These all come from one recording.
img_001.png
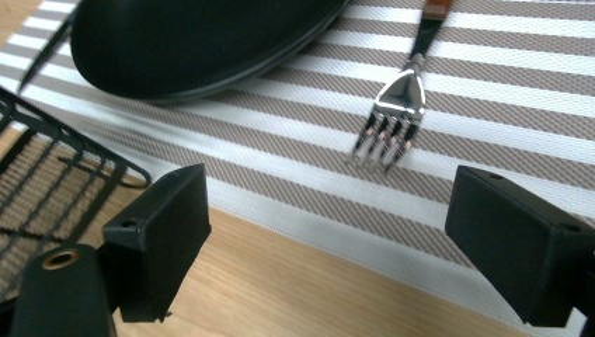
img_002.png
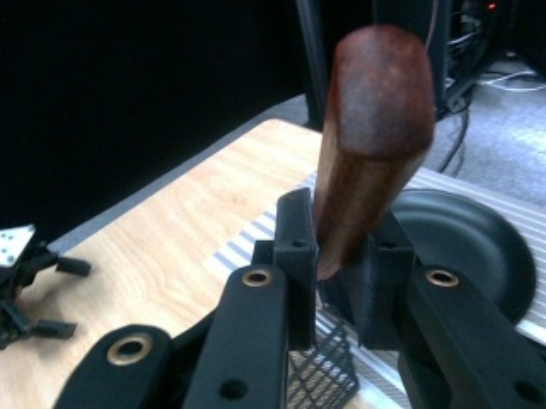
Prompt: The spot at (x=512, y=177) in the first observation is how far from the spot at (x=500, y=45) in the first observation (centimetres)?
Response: 7.3

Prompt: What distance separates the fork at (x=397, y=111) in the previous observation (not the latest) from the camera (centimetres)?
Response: 15.2

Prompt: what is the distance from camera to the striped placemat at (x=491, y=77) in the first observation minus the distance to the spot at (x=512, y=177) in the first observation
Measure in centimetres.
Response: 2.1

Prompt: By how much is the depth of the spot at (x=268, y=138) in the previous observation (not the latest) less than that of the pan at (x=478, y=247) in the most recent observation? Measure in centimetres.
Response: 21.5

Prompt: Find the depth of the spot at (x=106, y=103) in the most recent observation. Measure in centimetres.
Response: 111.1

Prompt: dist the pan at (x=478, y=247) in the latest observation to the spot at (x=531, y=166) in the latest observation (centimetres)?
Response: 112.3

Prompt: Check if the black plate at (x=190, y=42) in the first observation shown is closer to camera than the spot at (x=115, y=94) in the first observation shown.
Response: No.

